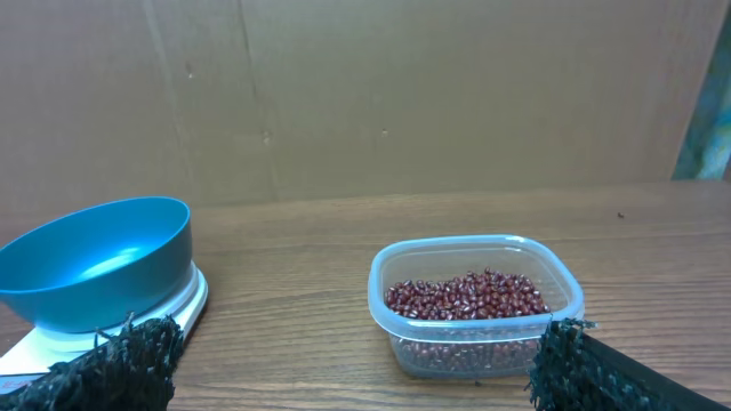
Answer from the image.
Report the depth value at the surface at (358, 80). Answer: 559 millimeters.
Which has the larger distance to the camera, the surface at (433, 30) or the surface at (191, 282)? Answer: The surface at (433, 30).
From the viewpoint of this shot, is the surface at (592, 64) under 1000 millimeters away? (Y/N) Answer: Y.
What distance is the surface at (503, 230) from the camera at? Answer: 503 millimeters.
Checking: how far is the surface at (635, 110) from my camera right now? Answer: 560 millimeters.
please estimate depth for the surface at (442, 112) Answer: 574 millimeters.
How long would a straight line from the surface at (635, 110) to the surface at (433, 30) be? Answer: 334 millimeters.
